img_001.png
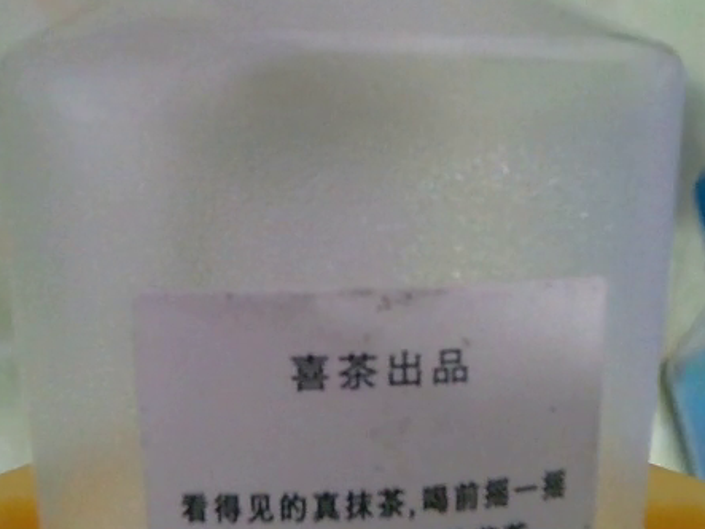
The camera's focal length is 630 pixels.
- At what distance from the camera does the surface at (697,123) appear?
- approximately 18.4 centimetres
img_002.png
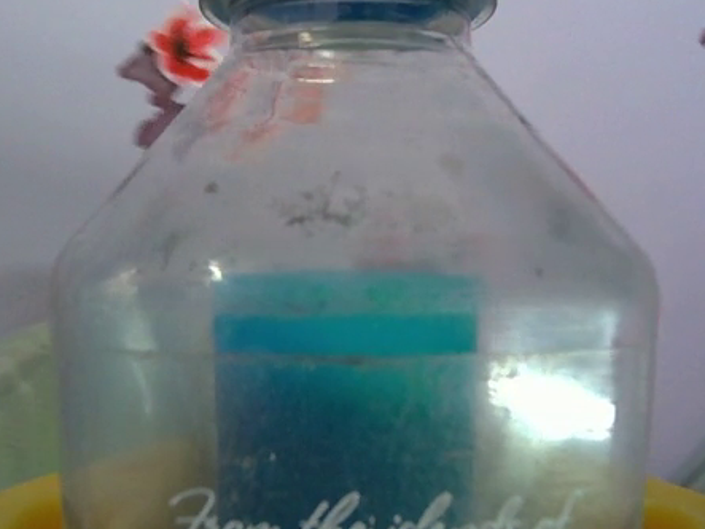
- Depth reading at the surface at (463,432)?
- approximately 5.0 centimetres
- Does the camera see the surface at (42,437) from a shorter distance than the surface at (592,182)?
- yes
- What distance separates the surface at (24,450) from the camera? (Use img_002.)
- approximately 26.4 centimetres
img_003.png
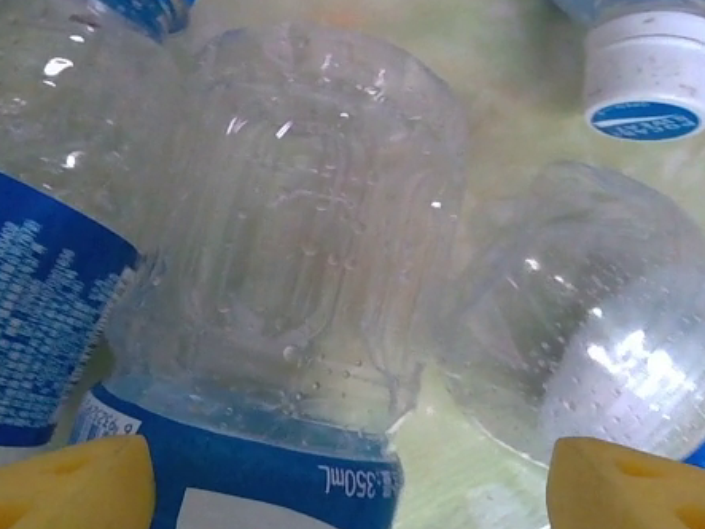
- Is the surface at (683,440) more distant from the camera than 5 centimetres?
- yes
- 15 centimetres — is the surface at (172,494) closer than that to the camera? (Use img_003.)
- yes
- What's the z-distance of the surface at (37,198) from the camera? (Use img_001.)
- approximately 4.9 centimetres
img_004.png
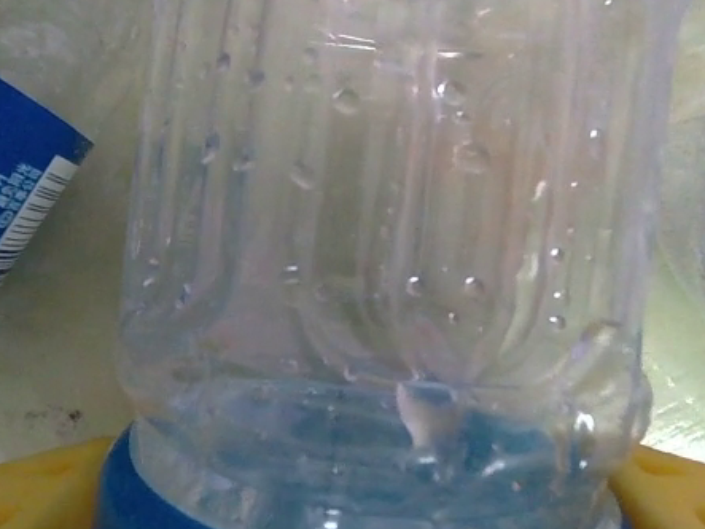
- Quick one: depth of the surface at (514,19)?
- approximately 11.2 centimetres
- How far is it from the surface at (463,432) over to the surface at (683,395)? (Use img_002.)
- approximately 77.7 centimetres
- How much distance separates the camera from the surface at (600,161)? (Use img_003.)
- approximately 18.4 centimetres
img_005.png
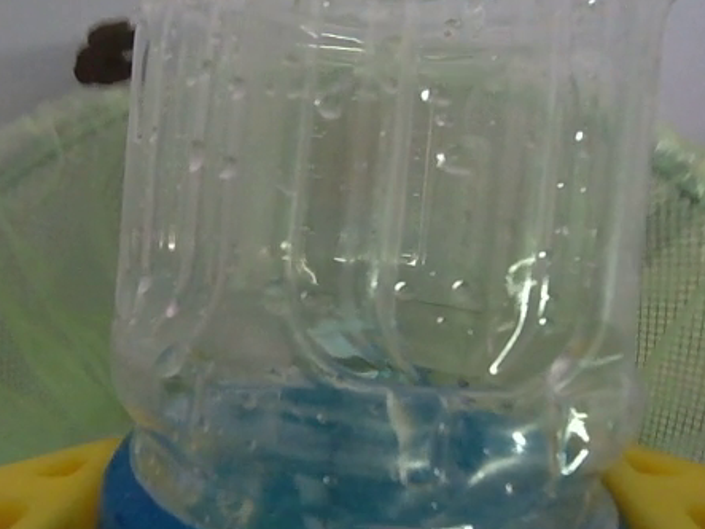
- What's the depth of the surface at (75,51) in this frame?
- approximately 26.6 centimetres
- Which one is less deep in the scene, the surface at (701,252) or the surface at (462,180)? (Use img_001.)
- the surface at (462,180)
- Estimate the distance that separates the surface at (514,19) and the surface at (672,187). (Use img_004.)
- approximately 4.3 centimetres
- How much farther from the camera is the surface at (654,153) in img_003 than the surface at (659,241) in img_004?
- 7.2 centimetres
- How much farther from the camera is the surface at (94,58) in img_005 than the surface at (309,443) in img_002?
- 22.3 centimetres
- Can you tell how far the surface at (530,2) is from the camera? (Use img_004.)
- approximately 11.3 centimetres
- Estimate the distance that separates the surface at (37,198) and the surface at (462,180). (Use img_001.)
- approximately 3.3 centimetres
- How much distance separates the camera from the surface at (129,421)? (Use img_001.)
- approximately 4.9 centimetres
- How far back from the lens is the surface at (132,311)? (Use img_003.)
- approximately 11.8 centimetres
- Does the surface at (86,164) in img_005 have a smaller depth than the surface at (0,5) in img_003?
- no
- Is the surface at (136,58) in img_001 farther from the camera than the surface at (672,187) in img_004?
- no
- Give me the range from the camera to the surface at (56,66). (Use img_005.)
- approximately 26.8 centimetres
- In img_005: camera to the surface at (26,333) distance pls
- approximately 18.6 centimetres
